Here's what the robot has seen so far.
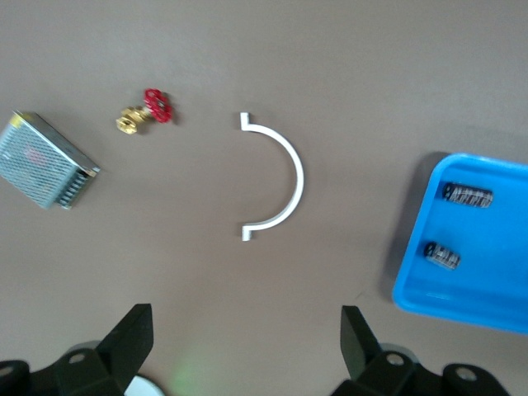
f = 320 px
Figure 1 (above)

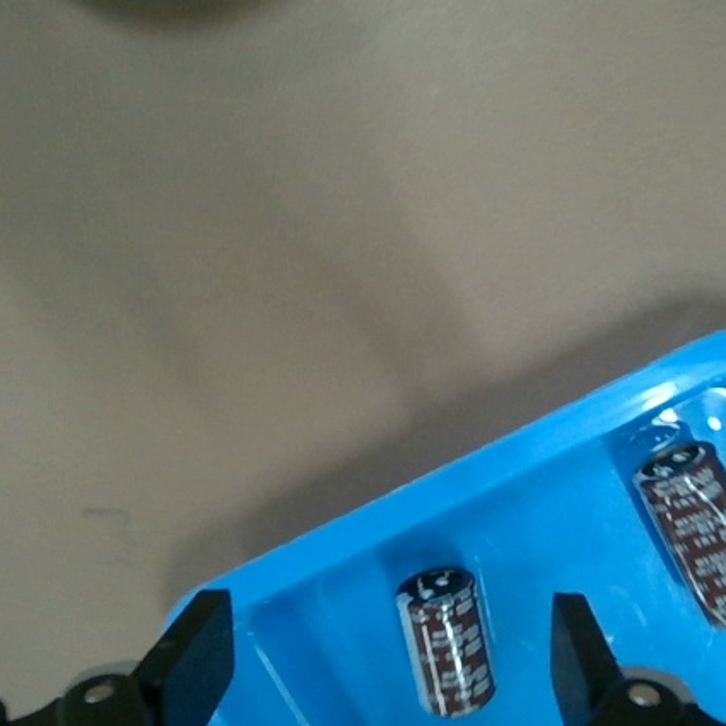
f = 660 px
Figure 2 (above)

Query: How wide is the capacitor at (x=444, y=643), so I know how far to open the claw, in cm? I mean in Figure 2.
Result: Maybe 2.8 centimetres.
